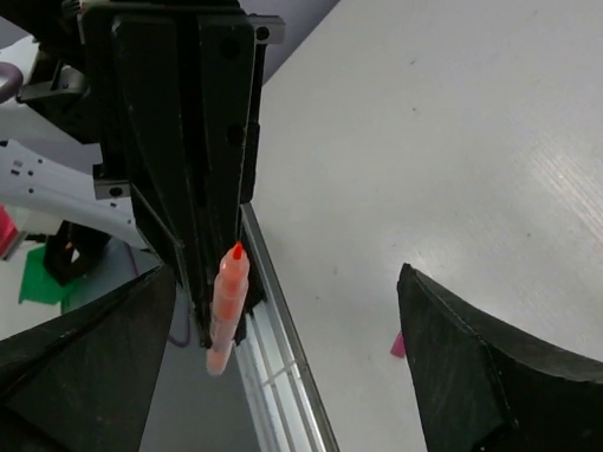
Give the range difference of the spot at (571, 292) relative to the spot at (153, 90).
Around 218 millimetres, I think.

What depth would a depth sensor at the camera report for the spot at (2, 330)?
It's roughly 1404 millimetres from the lens.

Tell me which of the spot at (121, 269) and the spot at (255, 52) sits nearer to the lens.
It's the spot at (255, 52).

At what distance from the camera does the spot at (248, 413) appear?
Its depth is about 589 millimetres.

distance camera the spot at (122, 186)
Estimated at 224 millimetres.

